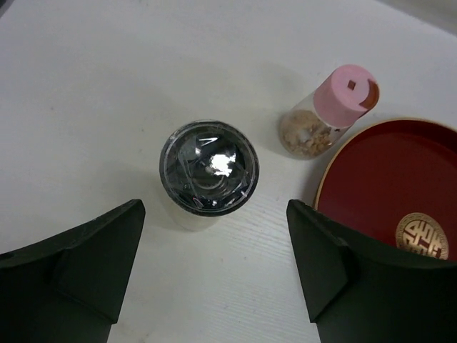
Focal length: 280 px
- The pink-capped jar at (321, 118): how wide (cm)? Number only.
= 4.8
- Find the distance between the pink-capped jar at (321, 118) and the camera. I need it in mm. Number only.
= 261
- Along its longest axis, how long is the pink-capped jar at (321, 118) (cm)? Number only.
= 11.3
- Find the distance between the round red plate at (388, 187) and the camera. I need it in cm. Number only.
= 33.9
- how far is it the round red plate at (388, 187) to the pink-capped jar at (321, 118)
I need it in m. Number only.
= 0.152
